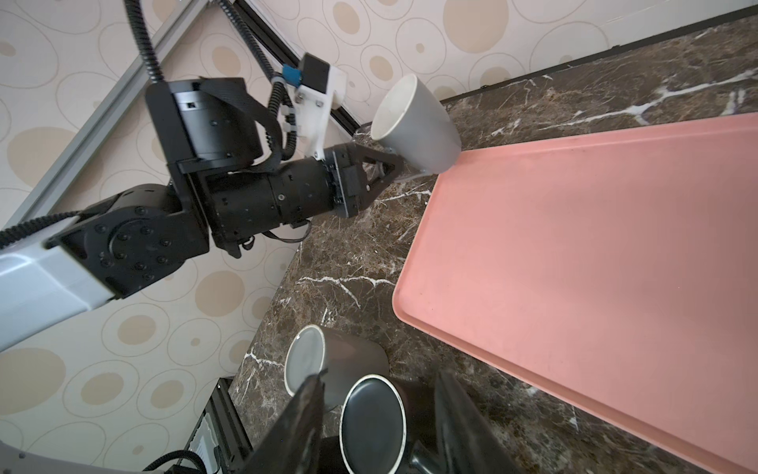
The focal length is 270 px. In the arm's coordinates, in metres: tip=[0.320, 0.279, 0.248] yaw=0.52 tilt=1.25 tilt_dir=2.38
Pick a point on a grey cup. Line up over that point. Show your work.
Grey cup: at (328, 360)
Going straight down, the gripper lands at: (376, 385)
Error right in the image ≈ -0.170 m
Error up in the image ≈ 0.061 m
Image right, in the arm's axes = (cos(yaw), sin(yaw)) = (cos(0.52), sin(0.52)) = (0.868, 0.497)
Image up, in the arm's axes = (-sin(yaw), cos(yaw)) = (-0.497, 0.868)
Move = error right × image right + error up × image up = -0.170 × (0.868, 0.497) + 0.061 × (-0.497, 0.868) = (-0.178, -0.032) m
Target = tip + move = (0.320, 0.279) + (-0.178, -0.032) = (0.142, 0.247) m
Distance to move = √((-0.178)² + (-0.032)²) = 0.181 m
Already lined up (within 0.02 m)? 0.181 ≥ 0.02, so no
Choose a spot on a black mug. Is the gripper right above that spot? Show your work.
Black mug: at (373, 426)
Going straight down, the gripper lands at: (376, 385)
Error right in the image ≈ -0.111 m
Error up in the image ≈ 0.001 m
Image right, in the arm's axes = (cos(yaw), sin(yaw)) = (cos(0.52), sin(0.52)) = (0.868, 0.497)
Image up, in the arm's axes = (-sin(yaw), cos(yaw)) = (-0.497, 0.868)
Move = error right × image right + error up × image up = -0.111 × (0.868, 0.497) + 0.001 × (-0.497, 0.868) = (-0.097, -0.054) m
Target = tip + move = (0.320, 0.279) + (-0.097, -0.054) = (0.223, 0.225) m
Distance to move = √((-0.097)² + (-0.054)²) = 0.111 m
Lined up (within 0.02 m)? 0.111 ≥ 0.02, so no
